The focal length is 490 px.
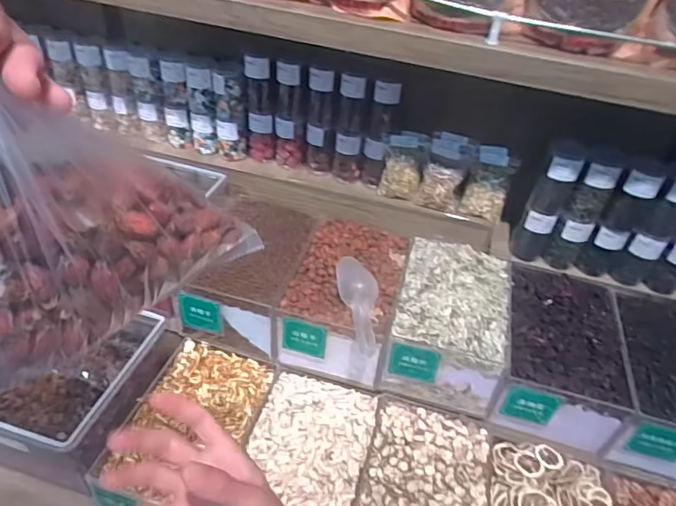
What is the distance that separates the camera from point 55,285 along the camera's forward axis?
0.807 feet

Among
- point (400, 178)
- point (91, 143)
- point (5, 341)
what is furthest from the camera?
point (400, 178)

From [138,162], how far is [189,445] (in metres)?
0.252

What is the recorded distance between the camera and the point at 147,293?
0.936 feet

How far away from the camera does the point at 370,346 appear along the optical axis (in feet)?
2.524

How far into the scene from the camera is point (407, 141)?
1.000 m

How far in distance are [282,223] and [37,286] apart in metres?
0.769

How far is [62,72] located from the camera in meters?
1.099

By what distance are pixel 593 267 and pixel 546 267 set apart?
3.64 inches

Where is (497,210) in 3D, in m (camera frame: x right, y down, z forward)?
(0.323, -0.085, 0.997)

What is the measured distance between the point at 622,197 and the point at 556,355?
0.310 meters

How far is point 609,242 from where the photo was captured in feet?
3.049

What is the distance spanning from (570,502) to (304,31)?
0.811 metres

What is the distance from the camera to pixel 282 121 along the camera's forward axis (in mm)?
1058

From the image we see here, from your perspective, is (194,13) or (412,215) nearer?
(194,13)

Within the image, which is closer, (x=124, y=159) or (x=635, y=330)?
(x=124, y=159)

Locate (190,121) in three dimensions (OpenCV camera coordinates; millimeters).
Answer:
(-332, -295, 1104)

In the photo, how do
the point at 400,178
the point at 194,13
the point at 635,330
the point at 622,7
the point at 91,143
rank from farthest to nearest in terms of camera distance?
the point at 400,178 → the point at 635,330 → the point at 194,13 → the point at 622,7 → the point at 91,143

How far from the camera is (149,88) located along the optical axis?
3.551 feet

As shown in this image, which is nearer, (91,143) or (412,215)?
(91,143)

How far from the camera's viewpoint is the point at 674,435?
74.9cm

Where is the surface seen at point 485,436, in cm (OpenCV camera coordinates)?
(25.5, 31.7, 84.9)

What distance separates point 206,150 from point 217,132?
0.191 feet
